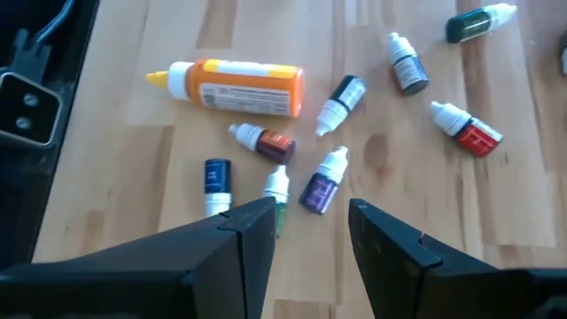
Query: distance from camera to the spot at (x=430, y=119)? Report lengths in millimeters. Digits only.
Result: 209
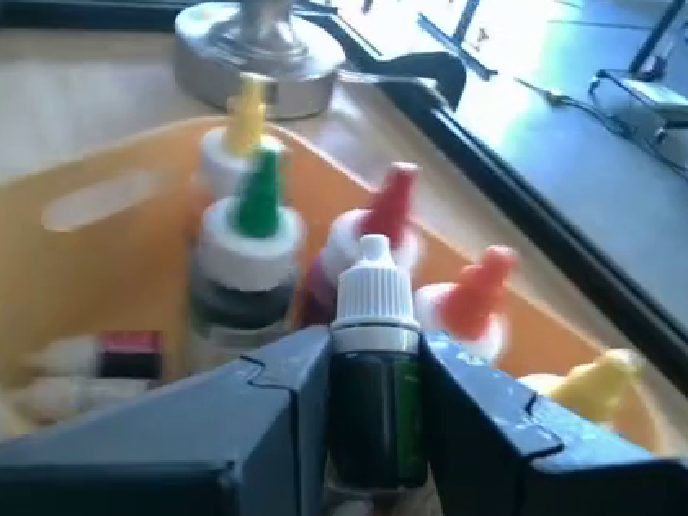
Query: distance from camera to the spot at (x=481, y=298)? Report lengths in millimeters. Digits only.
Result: 139
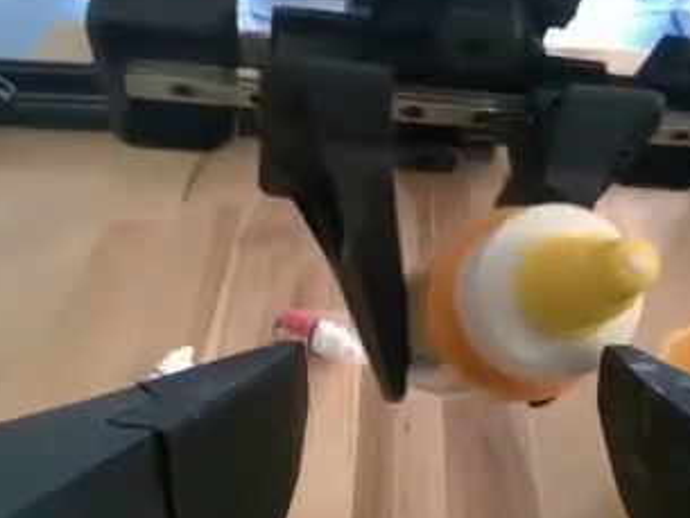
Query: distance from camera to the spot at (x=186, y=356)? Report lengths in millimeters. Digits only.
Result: 401
